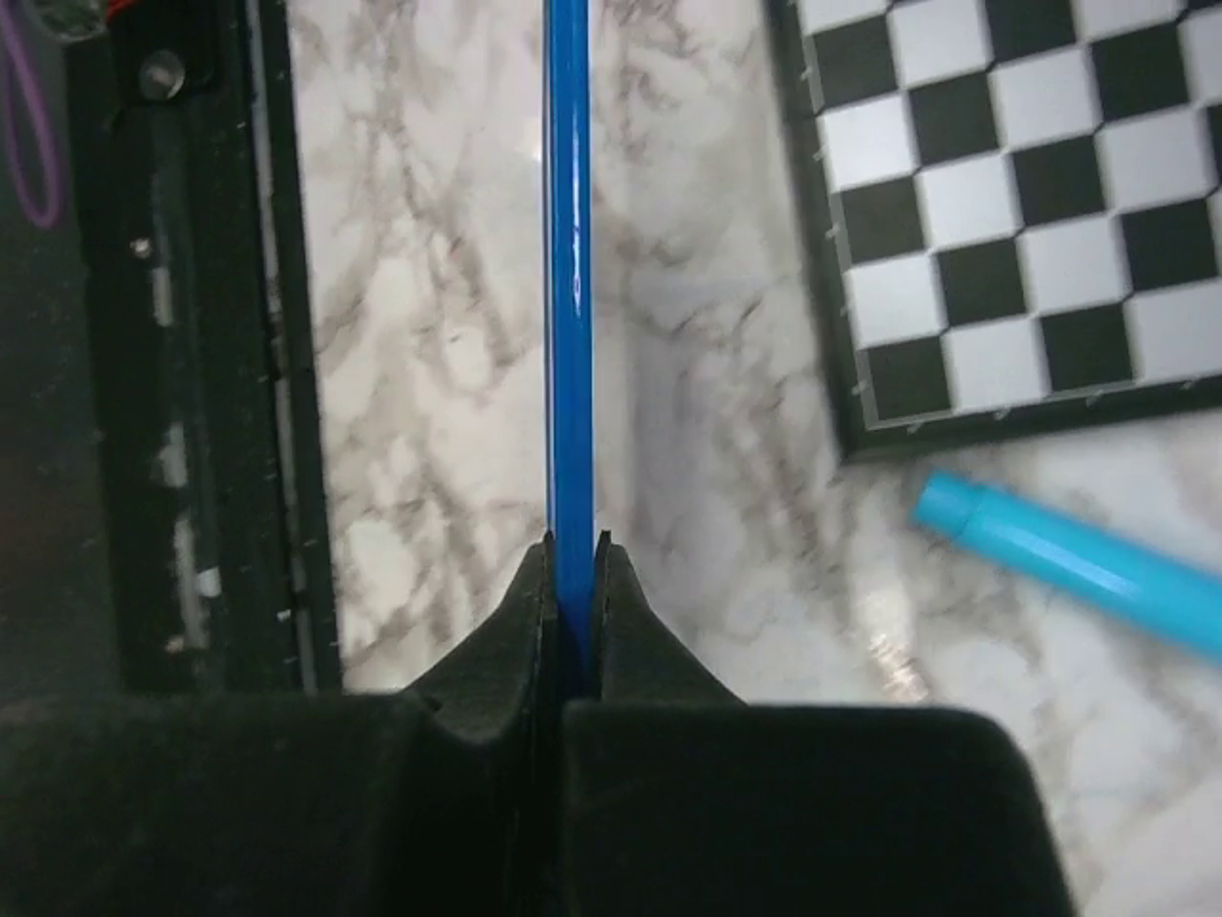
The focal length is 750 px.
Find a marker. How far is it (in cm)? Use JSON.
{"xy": [1165, 597], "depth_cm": 29.4}
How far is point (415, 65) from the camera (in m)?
0.408
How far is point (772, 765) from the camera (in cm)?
3.3
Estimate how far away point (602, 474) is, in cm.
38.4
